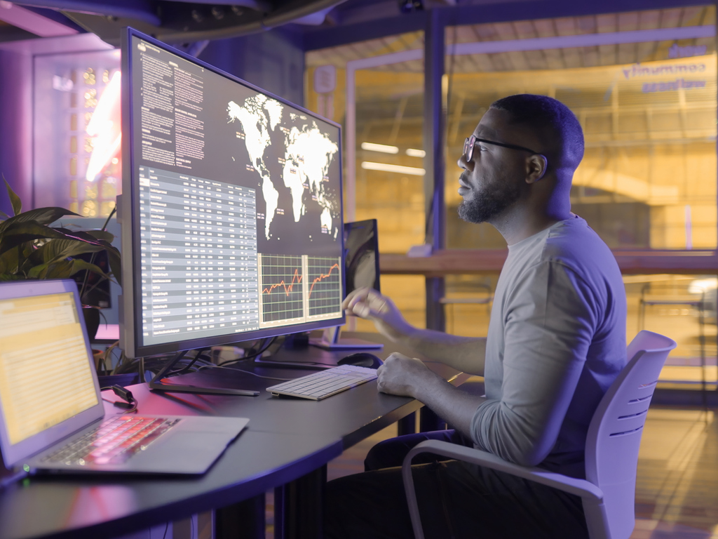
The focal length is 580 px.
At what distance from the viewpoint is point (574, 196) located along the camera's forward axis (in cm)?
482

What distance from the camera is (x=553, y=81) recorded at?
4.84m

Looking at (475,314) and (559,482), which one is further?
(475,314)

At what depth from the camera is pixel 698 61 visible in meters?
4.30

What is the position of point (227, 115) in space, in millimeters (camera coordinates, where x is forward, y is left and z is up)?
(1213, 266, 314)

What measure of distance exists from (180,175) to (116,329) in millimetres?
874

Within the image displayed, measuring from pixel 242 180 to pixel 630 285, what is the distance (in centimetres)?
388

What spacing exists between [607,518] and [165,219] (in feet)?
2.91

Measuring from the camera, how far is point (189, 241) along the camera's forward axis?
1102 millimetres

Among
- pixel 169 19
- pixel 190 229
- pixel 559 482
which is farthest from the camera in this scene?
pixel 169 19

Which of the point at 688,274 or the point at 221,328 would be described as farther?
the point at 688,274

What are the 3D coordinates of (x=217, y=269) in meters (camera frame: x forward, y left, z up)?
(1.17, 0.28, 0.00)

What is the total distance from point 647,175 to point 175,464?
4.97 m

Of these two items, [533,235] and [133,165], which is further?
[533,235]

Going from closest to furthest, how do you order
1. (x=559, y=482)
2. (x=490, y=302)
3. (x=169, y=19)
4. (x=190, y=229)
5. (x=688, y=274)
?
(x=559, y=482) < (x=190, y=229) < (x=169, y=19) < (x=688, y=274) < (x=490, y=302)

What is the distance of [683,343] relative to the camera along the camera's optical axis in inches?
170

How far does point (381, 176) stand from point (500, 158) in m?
4.30

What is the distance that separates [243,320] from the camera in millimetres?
1255

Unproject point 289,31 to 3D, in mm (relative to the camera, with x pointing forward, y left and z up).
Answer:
(5153, 596, 2076)

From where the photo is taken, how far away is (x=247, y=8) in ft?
5.76

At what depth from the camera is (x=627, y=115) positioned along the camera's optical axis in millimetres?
4732

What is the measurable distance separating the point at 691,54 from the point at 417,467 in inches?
179

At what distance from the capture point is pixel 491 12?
4624 millimetres
